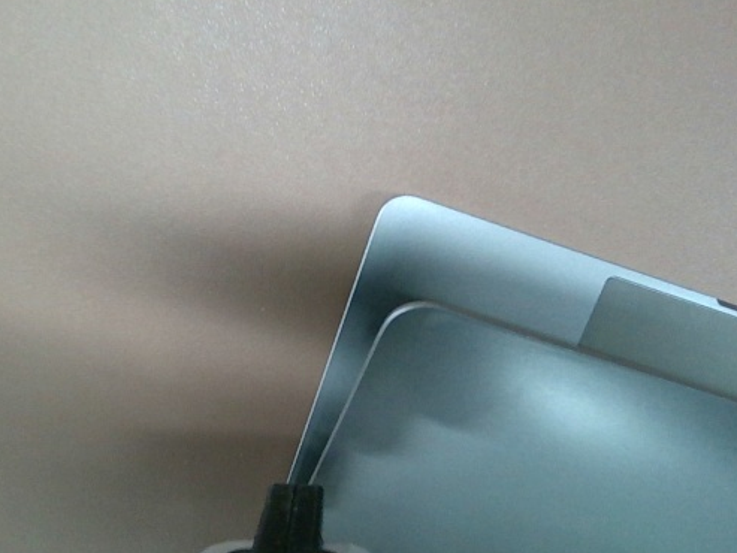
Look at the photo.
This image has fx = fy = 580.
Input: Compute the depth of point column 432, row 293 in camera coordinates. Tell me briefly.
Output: About 20.8 centimetres.
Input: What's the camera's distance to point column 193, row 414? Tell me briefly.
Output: 21.6 centimetres from the camera.
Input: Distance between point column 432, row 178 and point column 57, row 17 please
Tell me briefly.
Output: Estimated: 13.5 centimetres.
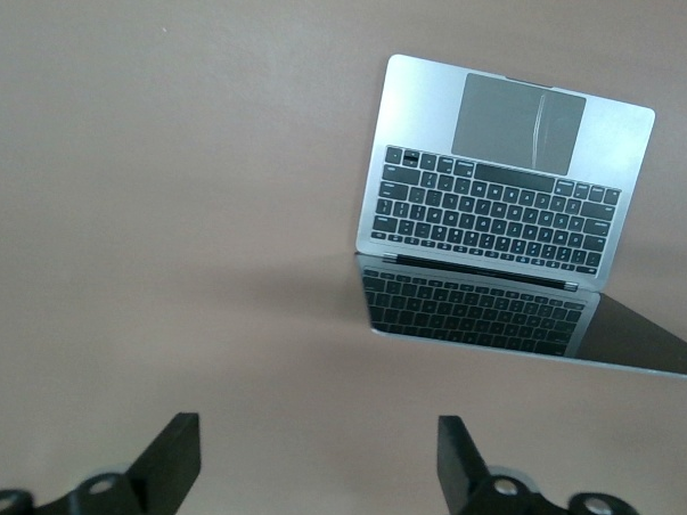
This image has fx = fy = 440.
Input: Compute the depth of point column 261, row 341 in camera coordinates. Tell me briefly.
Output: About 51.1 centimetres.
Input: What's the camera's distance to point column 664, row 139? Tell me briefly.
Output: 49.0 centimetres from the camera.
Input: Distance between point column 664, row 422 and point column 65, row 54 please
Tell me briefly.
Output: Estimated: 81.9 centimetres.
